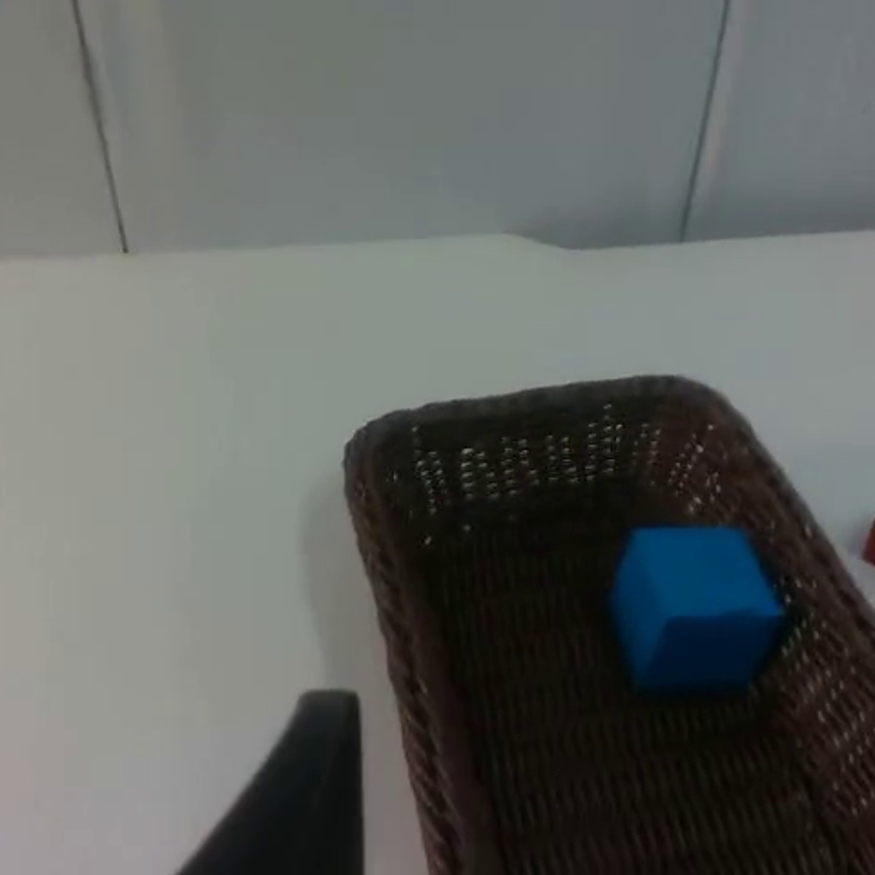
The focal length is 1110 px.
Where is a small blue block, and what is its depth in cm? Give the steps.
Position in the image: (699, 615)
Edges: (613, 611), (781, 607)
Span in pixels = sqrt((781 - 613)^2 + (611 - 607)^2) = 168 px
Actual span ≈ 7.4 cm
Depth = focal length * actual span / span in pixels = 1110 * 7.4 / 168 = 48.9 cm
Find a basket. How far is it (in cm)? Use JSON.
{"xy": [496, 505], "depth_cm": 56.0}
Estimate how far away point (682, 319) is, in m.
0.716
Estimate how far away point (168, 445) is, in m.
0.620
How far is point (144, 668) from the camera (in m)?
0.505
